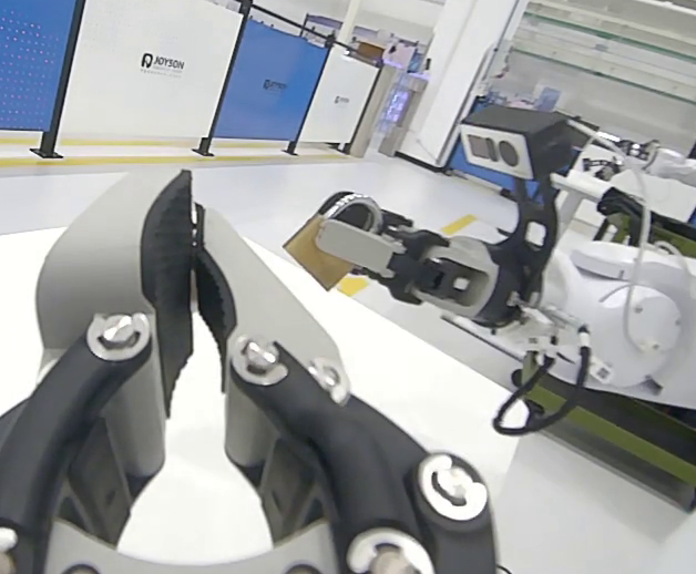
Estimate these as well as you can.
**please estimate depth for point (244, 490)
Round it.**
0.4 meters

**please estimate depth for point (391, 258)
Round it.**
0.4 meters

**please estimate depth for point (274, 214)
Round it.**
3.1 meters

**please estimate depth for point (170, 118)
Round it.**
3.3 meters

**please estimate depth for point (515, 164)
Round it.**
0.4 meters

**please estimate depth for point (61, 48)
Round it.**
2.3 meters

